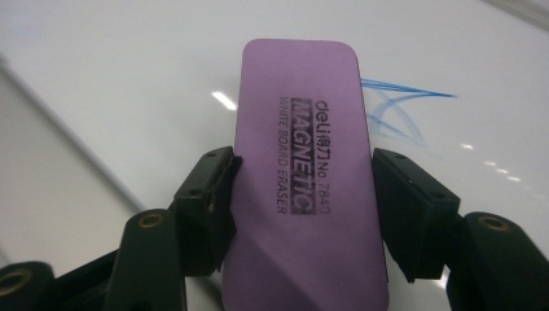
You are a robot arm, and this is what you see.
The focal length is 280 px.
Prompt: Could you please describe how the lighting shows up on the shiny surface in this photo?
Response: Bright reflections and glare spots

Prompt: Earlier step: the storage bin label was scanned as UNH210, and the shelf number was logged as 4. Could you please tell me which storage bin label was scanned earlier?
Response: UNH210

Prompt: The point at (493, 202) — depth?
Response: 5.0 inches

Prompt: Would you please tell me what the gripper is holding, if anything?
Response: The gripper is holding a magnetic whiteboard eraser.

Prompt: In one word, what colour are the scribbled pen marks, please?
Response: Blue

